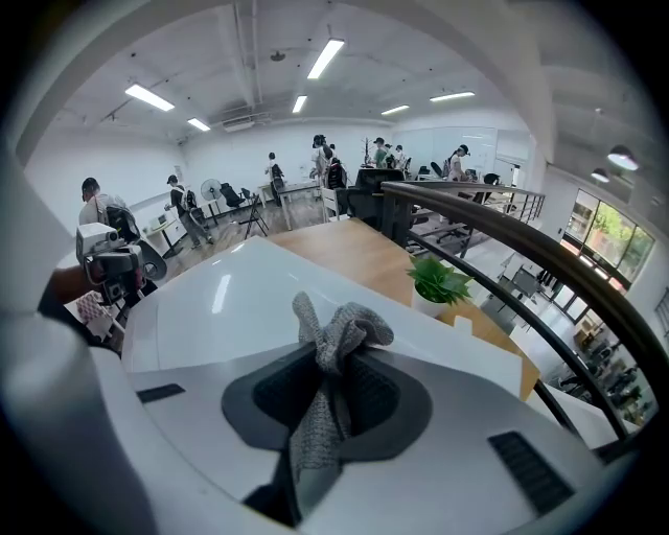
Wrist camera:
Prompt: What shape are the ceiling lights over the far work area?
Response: Long, thin bars

Prompt: Based on this photo, what's the distance between point (282, 262) and the spot at (330, 332), in m? Format: JSON
Response: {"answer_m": 0.2}

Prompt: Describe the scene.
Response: A wide fisheye view shows a bright, white-walled workspace on an upper level, with several people standing around desks and equipment. In the foreground, a bunched grey cloth sits at the gripper, near a white surface and a small green potted plant. A dark railing runs along the right, overlooking a lower floor with large windows.

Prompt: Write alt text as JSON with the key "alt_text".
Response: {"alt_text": "Fisheye view of a gripper with a grey knitted cloth, in a white open workspace with people in the background"}

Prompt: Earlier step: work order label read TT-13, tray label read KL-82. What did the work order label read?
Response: The work order label read TT-13.

Prompt: How far away does the spot at (330, 332) sit from the point where this was shot, in m? Format: JSON
Response: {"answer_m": 0.1}

